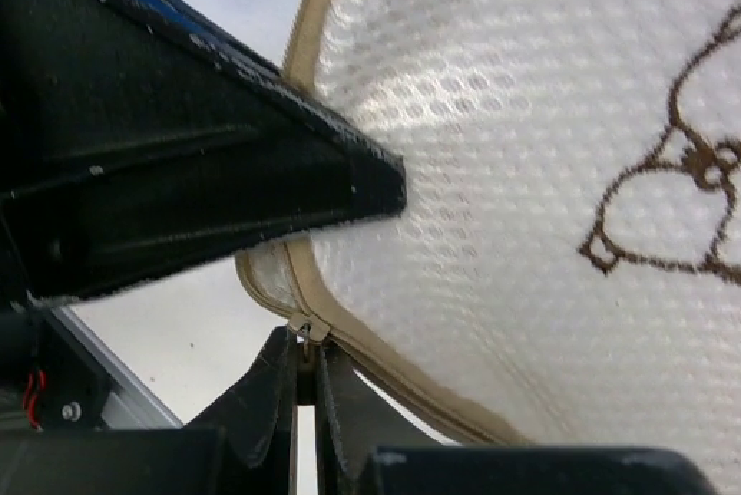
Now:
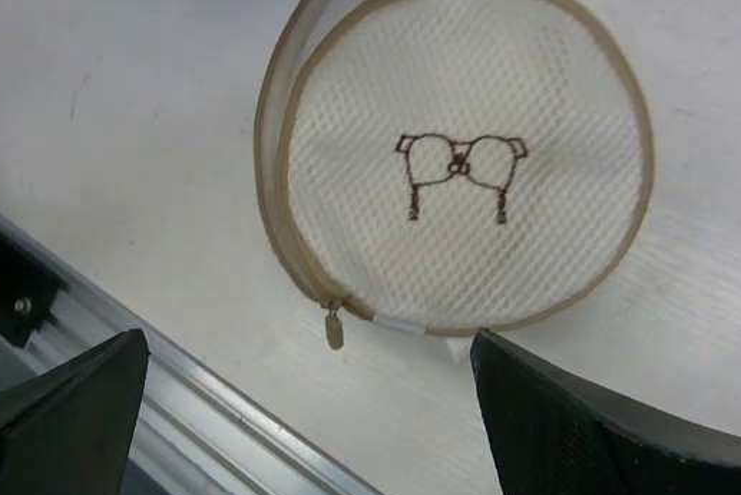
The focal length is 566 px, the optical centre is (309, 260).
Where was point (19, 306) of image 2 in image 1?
[67, 412]
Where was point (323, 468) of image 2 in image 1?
out of view
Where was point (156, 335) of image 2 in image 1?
hidden
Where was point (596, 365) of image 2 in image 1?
out of view
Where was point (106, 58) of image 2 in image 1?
hidden
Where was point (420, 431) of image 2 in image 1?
out of view
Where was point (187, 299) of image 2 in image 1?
hidden
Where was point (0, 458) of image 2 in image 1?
on the gripper
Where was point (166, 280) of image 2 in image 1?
hidden
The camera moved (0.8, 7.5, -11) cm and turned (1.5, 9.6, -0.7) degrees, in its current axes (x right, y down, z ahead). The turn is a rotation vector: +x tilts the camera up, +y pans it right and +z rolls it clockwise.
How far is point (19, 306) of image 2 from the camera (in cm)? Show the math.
In image 1: (67, 412)
Lens distortion: small
With the camera's turn undone = (67, 412) rotated by (-1.5, -9.6, 0.7) degrees = (-60, 439)
Parallax in y = 439 − 306 = 133 px
Pixels from centre = 439 − 260 = 179 px
Depth = (focal length × move down − pixels from centre × move ahead) ÷ parallax = (566 × 7.5 − 179 × (-11)) ÷ 133 = (4245 − (-1969)) ÷ 133 = 6214 ÷ 133 = 46.7 cm
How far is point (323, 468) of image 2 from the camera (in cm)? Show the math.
In image 1: out of view, so can't triangulate
Estimated depth ≈ 36.0 cm
